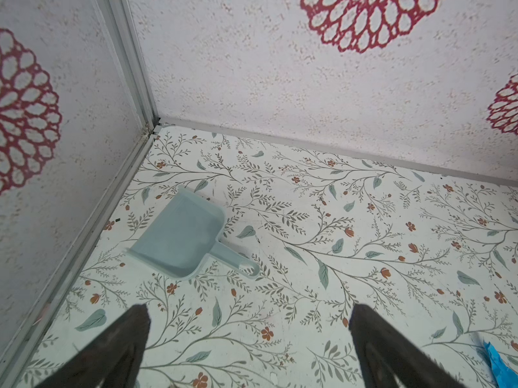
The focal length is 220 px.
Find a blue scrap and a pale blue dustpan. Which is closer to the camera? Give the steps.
Blue scrap: pixel (499, 366), depth ≈ 27.2 cm
Pale blue dustpan: pixel (182, 235), depth ≈ 34.3 cm
Depths: 27.2 < 34.3
Answer: blue scrap
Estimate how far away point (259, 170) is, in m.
0.430
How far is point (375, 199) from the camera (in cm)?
41.1
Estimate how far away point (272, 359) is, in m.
0.265
